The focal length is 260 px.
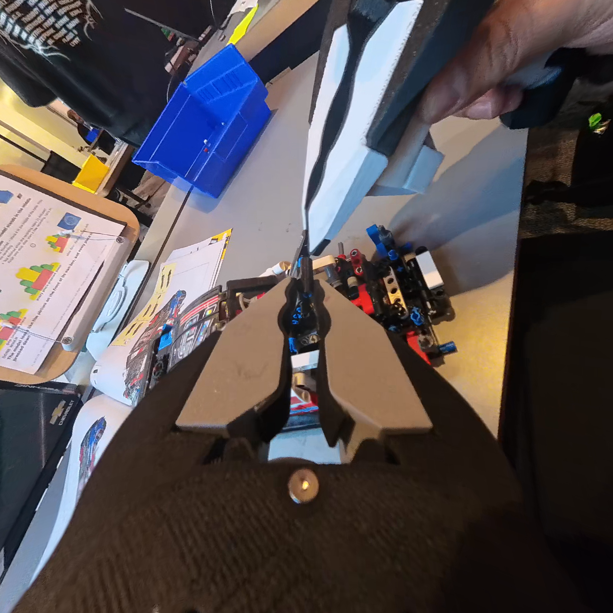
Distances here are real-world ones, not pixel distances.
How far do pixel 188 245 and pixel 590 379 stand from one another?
526 millimetres

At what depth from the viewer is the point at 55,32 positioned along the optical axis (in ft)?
1.539

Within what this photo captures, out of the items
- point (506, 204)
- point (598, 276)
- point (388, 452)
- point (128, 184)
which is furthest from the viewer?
point (128, 184)

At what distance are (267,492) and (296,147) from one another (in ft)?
1.316

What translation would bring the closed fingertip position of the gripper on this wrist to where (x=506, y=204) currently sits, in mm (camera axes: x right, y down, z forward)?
(128, -50, 12)

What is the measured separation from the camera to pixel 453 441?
61mm

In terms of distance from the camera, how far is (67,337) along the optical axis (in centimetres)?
41.1

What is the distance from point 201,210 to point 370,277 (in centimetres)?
43.6

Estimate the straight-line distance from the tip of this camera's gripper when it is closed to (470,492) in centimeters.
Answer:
11.8

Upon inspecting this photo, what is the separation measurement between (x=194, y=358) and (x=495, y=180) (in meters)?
0.215

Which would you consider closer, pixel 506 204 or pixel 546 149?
pixel 506 204

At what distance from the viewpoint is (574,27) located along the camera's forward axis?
0.094 meters

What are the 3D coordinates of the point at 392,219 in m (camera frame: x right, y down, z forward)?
(0.072, -0.073, 0.215)

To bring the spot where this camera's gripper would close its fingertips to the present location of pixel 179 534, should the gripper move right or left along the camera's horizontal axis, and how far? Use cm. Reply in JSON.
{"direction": "left", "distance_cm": 2.1}

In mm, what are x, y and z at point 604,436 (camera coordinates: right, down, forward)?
(187, 82, 161)

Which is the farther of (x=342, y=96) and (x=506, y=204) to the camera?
(x=506, y=204)

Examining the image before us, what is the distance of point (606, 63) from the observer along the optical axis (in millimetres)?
122

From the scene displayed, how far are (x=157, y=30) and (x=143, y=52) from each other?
0.107m

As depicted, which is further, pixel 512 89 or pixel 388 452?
pixel 512 89

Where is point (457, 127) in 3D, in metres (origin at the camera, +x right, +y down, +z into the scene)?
(0.123, -0.146, 0.209)

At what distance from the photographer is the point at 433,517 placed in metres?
0.046

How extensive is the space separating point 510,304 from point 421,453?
127 millimetres

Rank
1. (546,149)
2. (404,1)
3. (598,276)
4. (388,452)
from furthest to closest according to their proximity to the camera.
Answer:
(546,149)
(598,276)
(404,1)
(388,452)

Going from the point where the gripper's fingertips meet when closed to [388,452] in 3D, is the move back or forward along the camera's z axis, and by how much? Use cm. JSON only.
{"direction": "back", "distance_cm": 9.2}

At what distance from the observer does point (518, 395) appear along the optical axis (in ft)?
0.621

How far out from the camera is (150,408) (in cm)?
6.8

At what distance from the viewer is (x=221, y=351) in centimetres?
8.6
